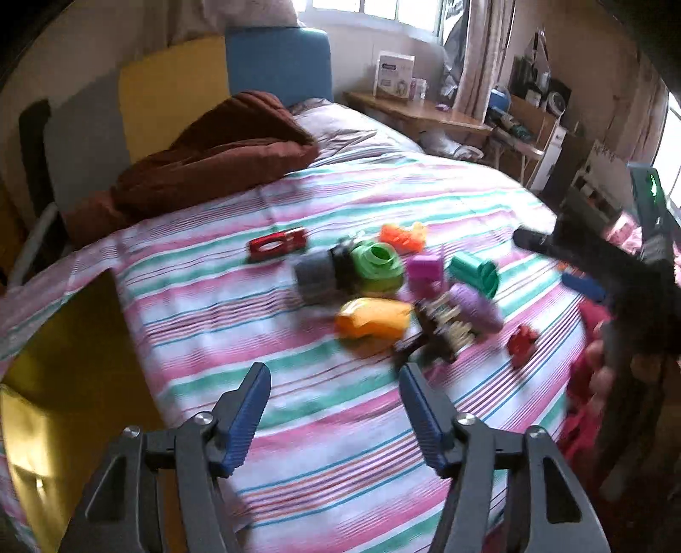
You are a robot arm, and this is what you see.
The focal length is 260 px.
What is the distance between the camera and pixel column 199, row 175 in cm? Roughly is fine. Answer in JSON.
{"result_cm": 33}
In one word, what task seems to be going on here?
Sorting
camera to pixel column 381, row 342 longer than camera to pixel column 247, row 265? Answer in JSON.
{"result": false}
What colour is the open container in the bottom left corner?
It is a yellowish, golden-brown colour.
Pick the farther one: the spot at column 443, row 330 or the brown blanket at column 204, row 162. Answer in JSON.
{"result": "brown blanket"}
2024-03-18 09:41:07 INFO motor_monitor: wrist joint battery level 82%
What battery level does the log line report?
82%
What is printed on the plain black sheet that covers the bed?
The sheet on the bed isn't plain black; it is a light one with colourful stripes.
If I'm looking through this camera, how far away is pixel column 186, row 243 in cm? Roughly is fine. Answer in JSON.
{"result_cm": 30}
